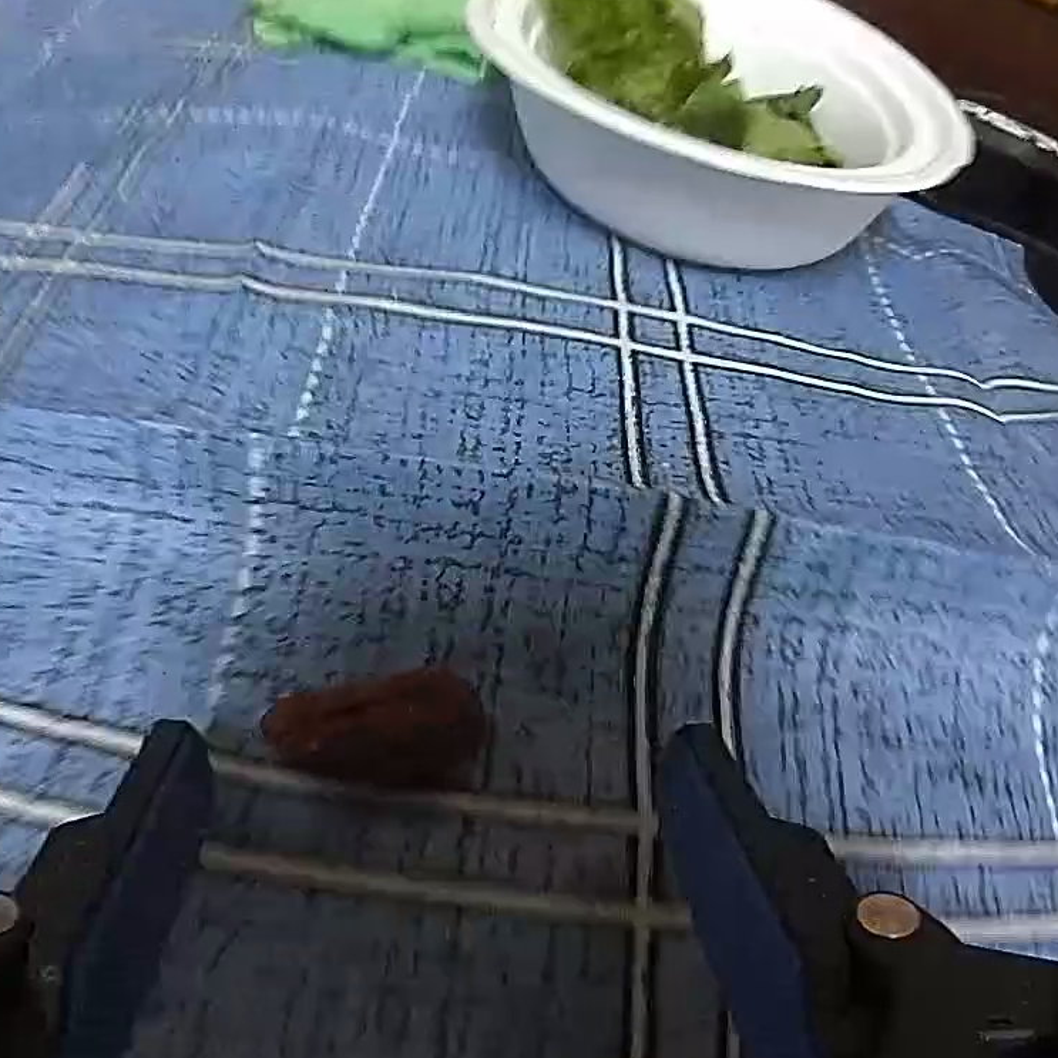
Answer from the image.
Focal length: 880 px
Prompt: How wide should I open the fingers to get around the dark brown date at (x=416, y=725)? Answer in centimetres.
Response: About 1.6 cm across.

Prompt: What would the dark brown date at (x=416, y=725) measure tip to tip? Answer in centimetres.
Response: Roughly 3.1 cm at its longest.

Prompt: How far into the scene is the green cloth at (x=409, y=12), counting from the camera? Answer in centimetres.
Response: Estimated at 31.0 cm.

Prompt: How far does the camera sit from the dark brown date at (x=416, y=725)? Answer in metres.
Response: Looks like 0.122 m.

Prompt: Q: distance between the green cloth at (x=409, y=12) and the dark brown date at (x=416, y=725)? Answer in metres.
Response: About 0.299 m, straight-line.

